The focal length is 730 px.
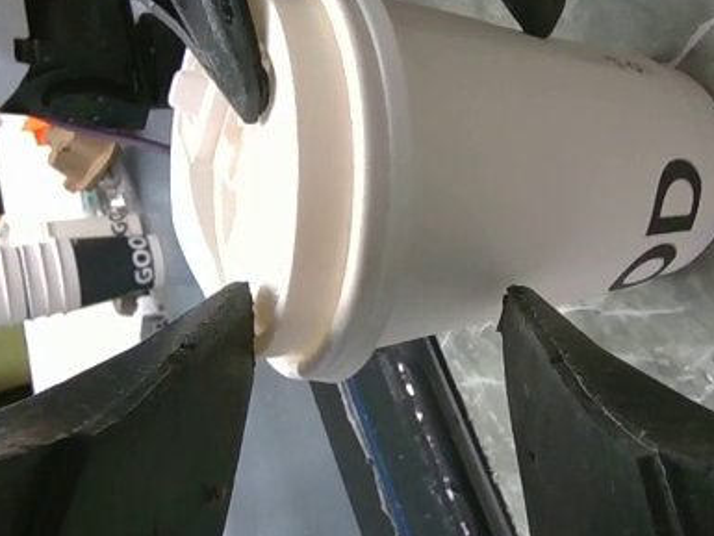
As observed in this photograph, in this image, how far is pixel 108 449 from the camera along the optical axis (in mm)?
78

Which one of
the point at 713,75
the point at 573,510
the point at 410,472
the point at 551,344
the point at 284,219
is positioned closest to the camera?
the point at 573,510

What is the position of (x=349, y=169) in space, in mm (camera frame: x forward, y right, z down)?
(124, -1, -17)

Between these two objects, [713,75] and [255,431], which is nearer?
[713,75]

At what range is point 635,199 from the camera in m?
0.157

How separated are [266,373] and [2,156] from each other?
2.512 m

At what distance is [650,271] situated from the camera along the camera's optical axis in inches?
7.12

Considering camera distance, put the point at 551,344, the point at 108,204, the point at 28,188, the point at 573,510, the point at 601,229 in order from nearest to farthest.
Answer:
the point at 573,510 → the point at 551,344 → the point at 601,229 → the point at 108,204 → the point at 28,188

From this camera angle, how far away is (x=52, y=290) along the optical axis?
795 millimetres

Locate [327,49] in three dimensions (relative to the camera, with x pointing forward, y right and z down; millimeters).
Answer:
(125, -5, -38)

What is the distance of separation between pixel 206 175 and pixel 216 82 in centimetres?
2.9

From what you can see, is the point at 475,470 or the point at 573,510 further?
the point at 475,470

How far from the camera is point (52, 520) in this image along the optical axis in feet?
0.218

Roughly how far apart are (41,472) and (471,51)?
0.350ft

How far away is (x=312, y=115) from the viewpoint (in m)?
0.123

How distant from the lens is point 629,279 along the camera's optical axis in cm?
17.8

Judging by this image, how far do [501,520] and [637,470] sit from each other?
0.270 meters

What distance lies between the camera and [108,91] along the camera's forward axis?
42.7 cm

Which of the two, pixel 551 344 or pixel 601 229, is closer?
pixel 551 344

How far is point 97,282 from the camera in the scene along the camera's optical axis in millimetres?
820

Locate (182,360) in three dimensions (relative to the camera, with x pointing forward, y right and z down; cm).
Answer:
(10.3, -2.4, 1.3)

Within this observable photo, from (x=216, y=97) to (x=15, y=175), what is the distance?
2.800 m
